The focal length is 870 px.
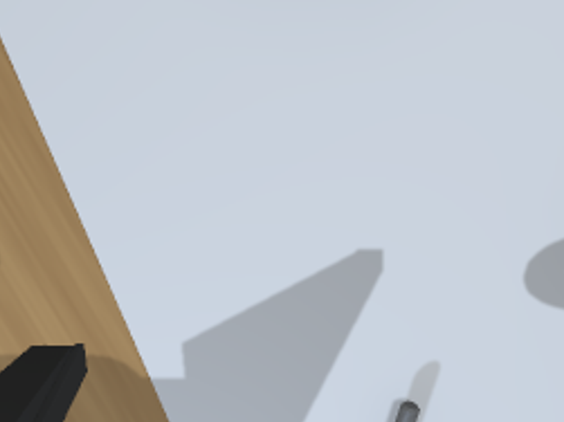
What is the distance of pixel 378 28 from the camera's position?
0.24 m

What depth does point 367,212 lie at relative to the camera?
255mm

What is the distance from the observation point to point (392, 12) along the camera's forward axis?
0.24m

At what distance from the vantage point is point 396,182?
0.25 metres

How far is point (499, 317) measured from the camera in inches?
10.40

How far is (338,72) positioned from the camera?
243 mm

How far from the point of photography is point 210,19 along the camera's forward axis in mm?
240
